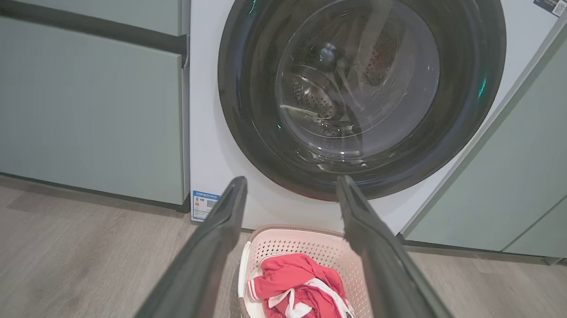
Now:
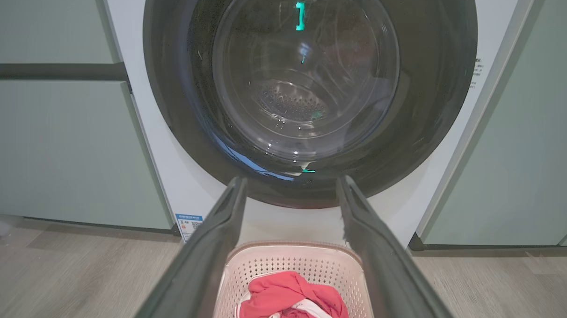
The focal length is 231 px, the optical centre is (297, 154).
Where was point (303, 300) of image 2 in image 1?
[313, 278]
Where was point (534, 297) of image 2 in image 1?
[479, 290]
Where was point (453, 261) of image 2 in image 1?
[421, 256]
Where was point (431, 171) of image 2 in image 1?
[429, 182]
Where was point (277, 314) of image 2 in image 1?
[292, 289]
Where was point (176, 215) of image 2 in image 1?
[192, 192]
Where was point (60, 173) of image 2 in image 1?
[76, 136]
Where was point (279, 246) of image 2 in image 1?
[295, 231]
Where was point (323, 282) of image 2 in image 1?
[327, 265]
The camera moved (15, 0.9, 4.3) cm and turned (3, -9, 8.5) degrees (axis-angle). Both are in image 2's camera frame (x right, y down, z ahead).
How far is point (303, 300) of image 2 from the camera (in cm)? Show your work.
Same point in image 1: (313, 278)
Lens distortion: small
Corrected for the turn = (313, 278) rotated by (-3, 9, -8.5) degrees = (372, 291)
Disparity in x = 372 - 303 = 69 px
Pixels from centre = 372 - 297 = 75 px
Depth = (focal length · move right - pixels from centre · move ahead) / disparity = (231 · 15 - 75 · 4.3) / 69 = (3465 - 322.5) / 69 = 3142.5 / 69 = 45.5 cm
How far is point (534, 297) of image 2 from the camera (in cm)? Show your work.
Same point in image 1: (479, 290)
Lens distortion: too large to triangulate
Depth ≈ 56.1 cm
